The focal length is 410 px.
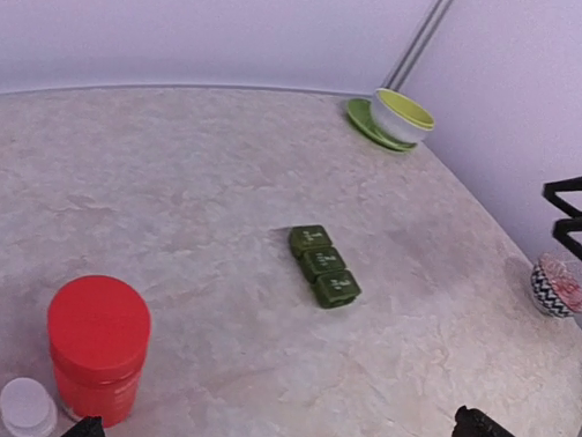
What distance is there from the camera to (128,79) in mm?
538

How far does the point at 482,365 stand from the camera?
41.4cm

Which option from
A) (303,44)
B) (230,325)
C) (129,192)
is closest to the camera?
(230,325)

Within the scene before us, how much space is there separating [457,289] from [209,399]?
0.356 meters

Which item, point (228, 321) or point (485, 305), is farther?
point (485, 305)

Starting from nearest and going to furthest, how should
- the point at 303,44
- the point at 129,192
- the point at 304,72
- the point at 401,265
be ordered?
the point at 129,192, the point at 401,265, the point at 303,44, the point at 304,72

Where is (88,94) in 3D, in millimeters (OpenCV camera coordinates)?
(-257, -162, 462)

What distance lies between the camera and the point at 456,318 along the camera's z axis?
0.453 meters

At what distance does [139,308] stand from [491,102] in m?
0.791

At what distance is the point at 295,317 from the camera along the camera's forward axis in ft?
1.175

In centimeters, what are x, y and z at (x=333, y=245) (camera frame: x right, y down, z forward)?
(4.2, 2.7, 40.8)

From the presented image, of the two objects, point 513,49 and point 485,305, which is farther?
point 513,49

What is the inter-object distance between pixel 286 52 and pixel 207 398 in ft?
1.908

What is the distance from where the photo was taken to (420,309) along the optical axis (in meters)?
0.437

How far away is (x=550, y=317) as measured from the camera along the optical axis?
1.823 feet

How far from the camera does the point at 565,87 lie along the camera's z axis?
0.622 meters

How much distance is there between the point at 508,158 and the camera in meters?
0.738

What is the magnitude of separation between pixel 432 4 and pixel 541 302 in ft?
2.065

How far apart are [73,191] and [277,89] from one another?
0.463 m

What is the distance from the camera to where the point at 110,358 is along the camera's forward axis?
0.531 ft

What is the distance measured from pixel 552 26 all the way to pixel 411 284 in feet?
1.944

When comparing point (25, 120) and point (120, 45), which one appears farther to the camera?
point (120, 45)

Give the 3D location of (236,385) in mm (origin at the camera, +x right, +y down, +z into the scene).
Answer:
(-41, 126, 288)
